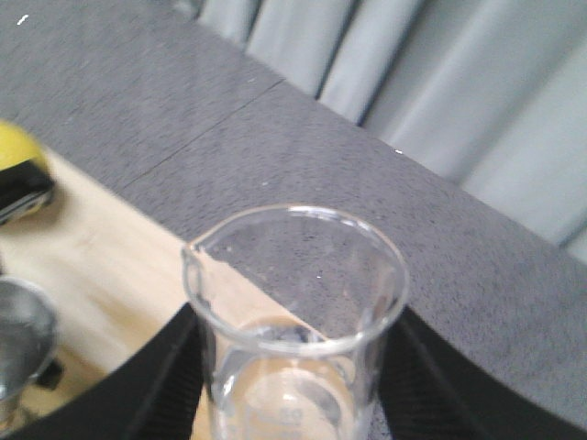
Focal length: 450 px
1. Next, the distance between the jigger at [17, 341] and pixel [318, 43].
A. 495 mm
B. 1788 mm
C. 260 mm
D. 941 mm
A. 495 mm
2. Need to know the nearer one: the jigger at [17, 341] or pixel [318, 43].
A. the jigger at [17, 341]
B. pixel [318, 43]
A. the jigger at [17, 341]
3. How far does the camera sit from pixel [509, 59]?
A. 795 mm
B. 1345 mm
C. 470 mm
C. 470 mm
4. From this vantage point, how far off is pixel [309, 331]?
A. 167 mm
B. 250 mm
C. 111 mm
C. 111 mm
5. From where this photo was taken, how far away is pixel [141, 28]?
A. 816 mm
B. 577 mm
B. 577 mm
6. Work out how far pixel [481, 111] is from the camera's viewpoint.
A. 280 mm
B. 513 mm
B. 513 mm
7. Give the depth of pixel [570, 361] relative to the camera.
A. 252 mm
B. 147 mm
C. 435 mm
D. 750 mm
C. 435 mm
